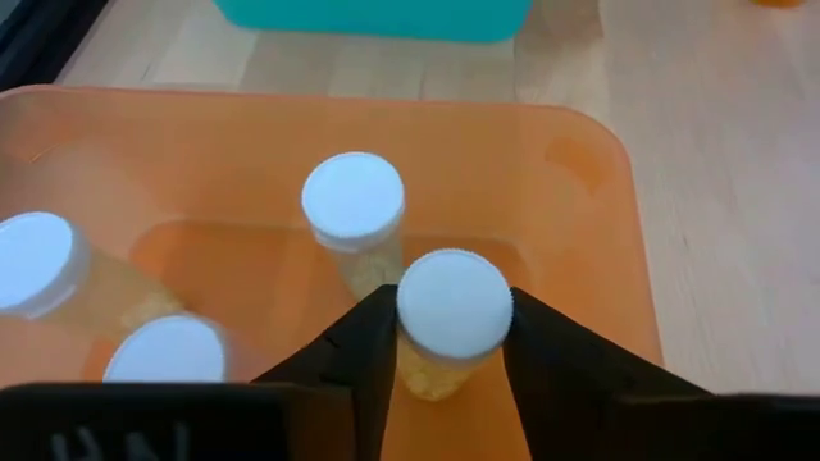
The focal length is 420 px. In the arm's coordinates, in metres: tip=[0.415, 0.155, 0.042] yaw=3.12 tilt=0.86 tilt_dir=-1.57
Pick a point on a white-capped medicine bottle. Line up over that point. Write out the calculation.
White-capped medicine bottle: pixel (451, 307)
Where the gripper would land: (452, 307)
Error right in the picture ≈ -0.001 m
Error up in the picture ≈ -0.007 m
Picture right, in the arm's axes = (cos(yaw), sin(yaw)) = (cos(3.12), sin(3.12)) = (-1.000, 0.022)
Picture up, in the arm's axes = (-sin(yaw), cos(yaw)) = (-0.022, -1.000)
Move = error right · picture right + error up · picture up = -0.001 · (-1.000, 0.022) + (-0.007) · (-0.022, -1.000) = (0.001, 0.007) m
Goal = tip + move = (0.415, 0.155) + (0.001, 0.007) = (0.416, 0.162) m
Distance to move = √(0.001² + 0.007²) = 0.007 m
Already lined up (within 0.02 m)? 0.007 < 0.02, so yes
